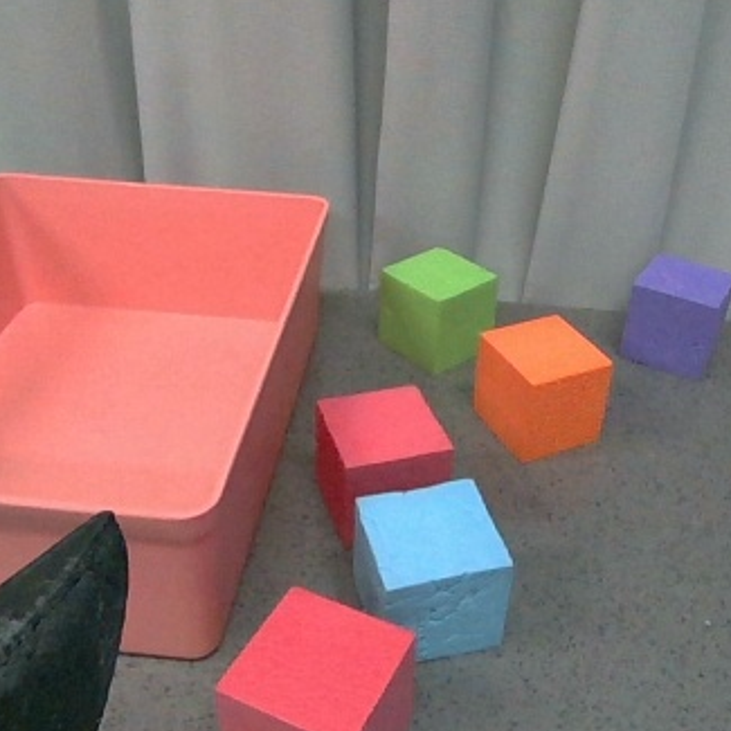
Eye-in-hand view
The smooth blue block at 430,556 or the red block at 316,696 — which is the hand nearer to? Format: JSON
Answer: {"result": "red block"}
